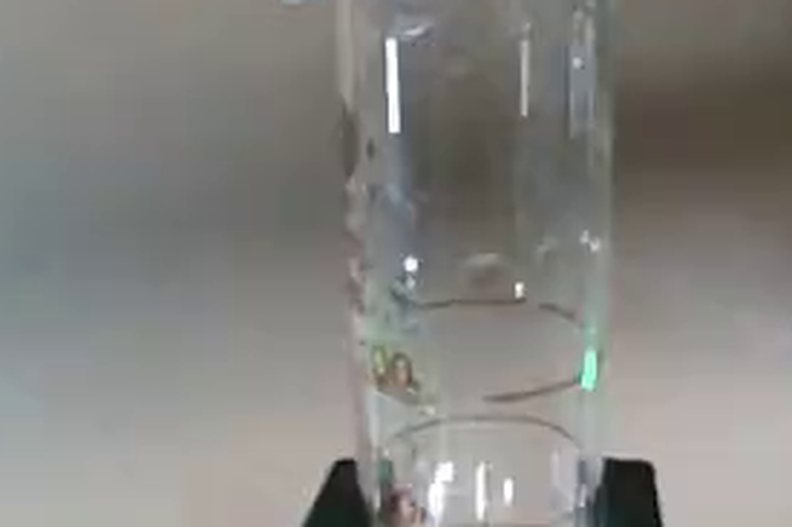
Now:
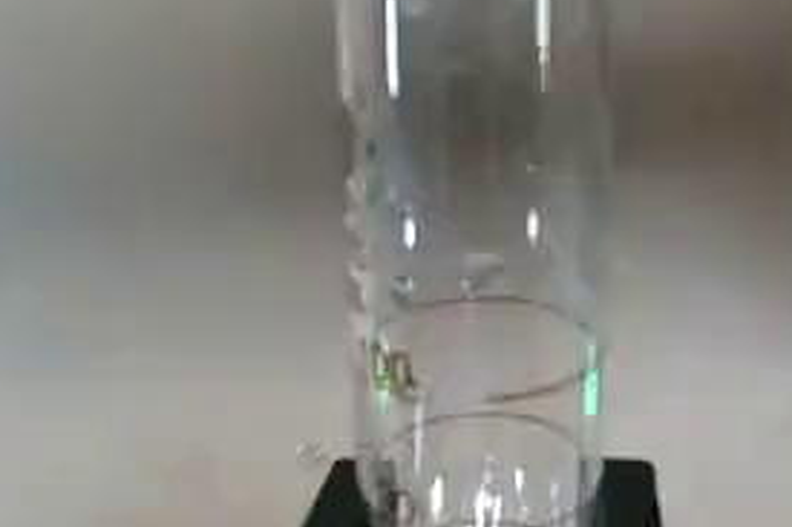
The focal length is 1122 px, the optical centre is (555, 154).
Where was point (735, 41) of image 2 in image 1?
[783, 67]
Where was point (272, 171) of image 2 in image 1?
[315, 217]
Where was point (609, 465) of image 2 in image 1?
on the gripper
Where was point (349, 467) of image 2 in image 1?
on the gripper
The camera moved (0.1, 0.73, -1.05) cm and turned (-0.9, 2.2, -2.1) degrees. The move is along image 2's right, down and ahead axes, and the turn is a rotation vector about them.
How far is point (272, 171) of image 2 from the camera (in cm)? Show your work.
Same point in image 1: (315, 217)
Lens distortion: small
With the camera's turn undone = (315, 217) rotated by (0.9, -2.2, 2.1) degrees = (268, 190)
Disparity in y = 190 - 171 = 19 px
Pixels from centre = 190 - 154 = 36 px
Depth = (focal length * move down - pixels from centre * move ahead) / disparity = (1122 * 0.73 - 36 * (-1.05)) / 19 = (819.06 - (-37.8)) / 19 = 856.86 / 19 = 45.1 cm
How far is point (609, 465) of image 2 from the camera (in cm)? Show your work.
Same point in image 1: it moves with the camera, so can't triangulate
Depth: about 15.0 cm
